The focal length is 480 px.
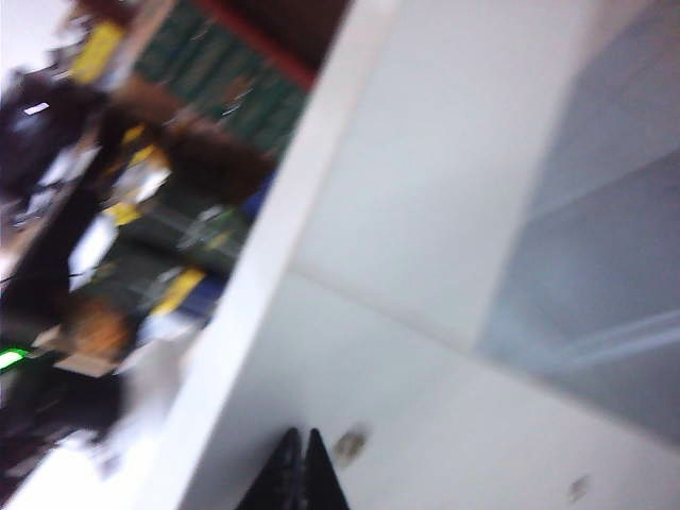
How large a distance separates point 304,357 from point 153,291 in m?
1.758

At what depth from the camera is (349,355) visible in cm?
11.0

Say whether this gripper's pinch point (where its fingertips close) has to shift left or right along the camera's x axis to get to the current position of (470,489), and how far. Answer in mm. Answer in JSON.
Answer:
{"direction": "right", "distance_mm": 47}

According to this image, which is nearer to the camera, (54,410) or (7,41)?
(54,410)

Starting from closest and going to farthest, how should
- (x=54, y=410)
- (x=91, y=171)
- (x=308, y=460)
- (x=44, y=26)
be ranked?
(x=308, y=460) → (x=54, y=410) → (x=44, y=26) → (x=91, y=171)

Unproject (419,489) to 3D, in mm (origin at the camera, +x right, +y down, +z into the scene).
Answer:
(20, 65, 134)

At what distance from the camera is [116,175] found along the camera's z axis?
1.510 meters

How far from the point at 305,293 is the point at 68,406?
40.4 centimetres

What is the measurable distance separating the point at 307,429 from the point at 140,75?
1.357 metres

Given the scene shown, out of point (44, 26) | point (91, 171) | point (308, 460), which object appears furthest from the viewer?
point (91, 171)

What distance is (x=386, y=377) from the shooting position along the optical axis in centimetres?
12.0

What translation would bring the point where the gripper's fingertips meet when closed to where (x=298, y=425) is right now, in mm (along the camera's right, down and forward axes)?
(-1, -1, 6)

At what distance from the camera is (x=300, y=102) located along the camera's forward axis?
55.07 inches

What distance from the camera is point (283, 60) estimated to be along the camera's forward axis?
4.338 ft

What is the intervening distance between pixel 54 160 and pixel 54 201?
0.138m

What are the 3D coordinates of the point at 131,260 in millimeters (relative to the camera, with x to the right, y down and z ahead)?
(-717, 25, 1620)

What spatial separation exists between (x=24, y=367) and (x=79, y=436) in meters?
0.076

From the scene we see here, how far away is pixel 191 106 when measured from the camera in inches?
52.98

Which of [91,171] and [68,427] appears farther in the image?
[91,171]

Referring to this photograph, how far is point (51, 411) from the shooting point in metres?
0.398

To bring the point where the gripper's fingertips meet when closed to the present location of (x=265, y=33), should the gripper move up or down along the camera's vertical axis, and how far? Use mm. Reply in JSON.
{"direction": "up", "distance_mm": 624}

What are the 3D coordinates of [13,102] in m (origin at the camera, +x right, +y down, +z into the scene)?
(-0.924, -0.419, 1.343)

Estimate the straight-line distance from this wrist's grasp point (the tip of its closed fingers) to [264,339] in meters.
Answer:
0.022

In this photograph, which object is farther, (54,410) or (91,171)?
(91,171)

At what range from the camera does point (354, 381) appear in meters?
0.112

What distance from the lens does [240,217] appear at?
1635mm

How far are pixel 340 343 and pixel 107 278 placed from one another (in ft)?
5.695
